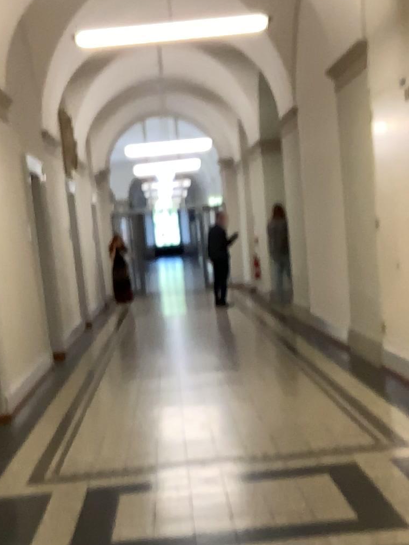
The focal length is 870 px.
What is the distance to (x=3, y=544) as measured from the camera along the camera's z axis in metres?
4.20

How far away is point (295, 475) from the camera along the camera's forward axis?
4.83 m

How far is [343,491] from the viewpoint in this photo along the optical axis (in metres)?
4.56

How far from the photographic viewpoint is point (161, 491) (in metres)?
4.70

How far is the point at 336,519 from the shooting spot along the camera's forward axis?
13.6ft
